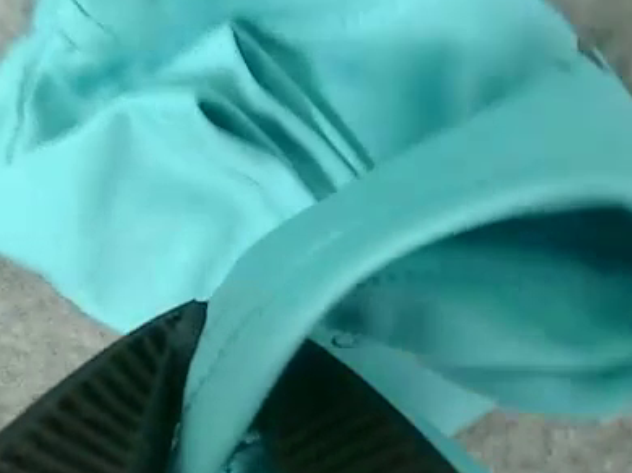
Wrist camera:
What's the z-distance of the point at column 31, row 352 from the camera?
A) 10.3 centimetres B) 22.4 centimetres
B
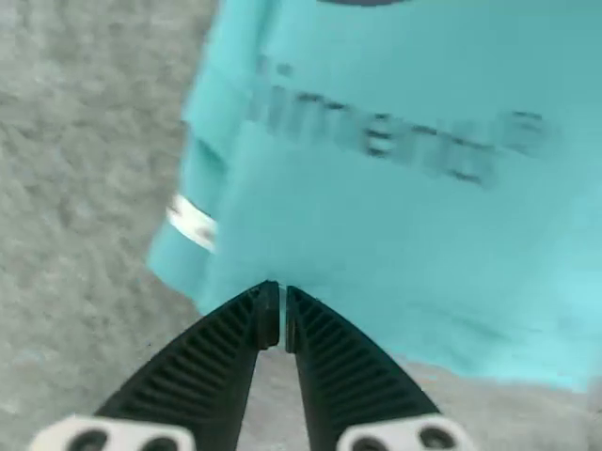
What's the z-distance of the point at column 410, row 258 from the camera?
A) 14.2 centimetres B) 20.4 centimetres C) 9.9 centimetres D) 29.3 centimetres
A
